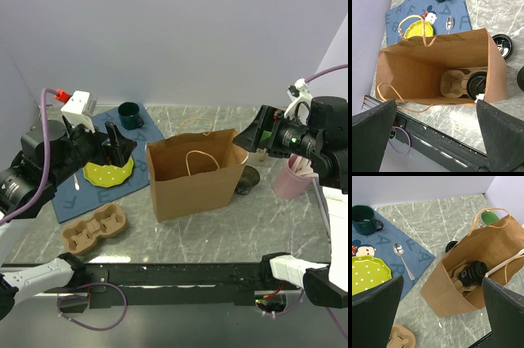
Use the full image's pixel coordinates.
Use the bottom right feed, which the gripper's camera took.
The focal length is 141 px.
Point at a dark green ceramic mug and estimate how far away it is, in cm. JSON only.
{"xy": [362, 219], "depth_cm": 57.6}
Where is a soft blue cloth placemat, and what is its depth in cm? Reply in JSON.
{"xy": [418, 253], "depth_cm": 60.7}
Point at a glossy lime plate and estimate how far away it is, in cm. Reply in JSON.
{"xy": [359, 278], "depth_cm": 49.1}
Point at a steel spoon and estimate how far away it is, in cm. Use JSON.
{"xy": [398, 250], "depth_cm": 57.7}
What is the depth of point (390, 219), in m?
0.641
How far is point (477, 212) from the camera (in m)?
0.828
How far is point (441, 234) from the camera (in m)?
0.688
